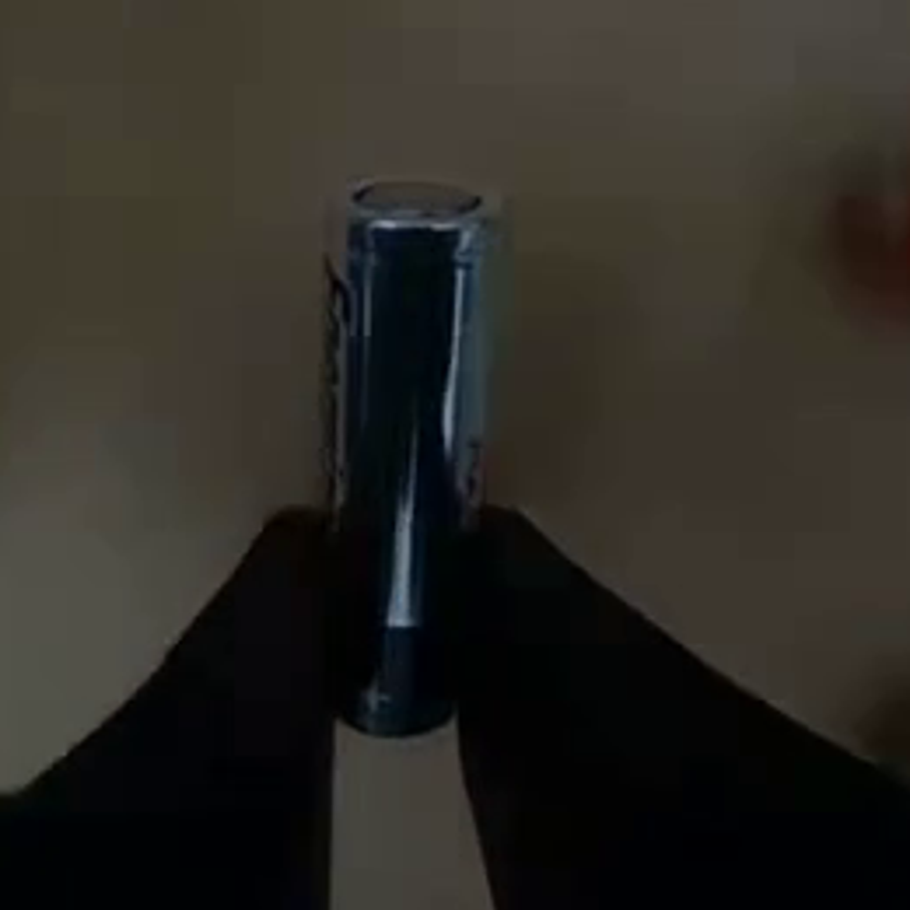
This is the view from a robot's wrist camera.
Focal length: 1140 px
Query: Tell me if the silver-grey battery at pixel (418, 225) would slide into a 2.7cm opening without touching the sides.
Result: yep
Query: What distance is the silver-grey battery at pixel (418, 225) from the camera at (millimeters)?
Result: 82mm
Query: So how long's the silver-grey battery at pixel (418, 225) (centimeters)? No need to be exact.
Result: 5cm
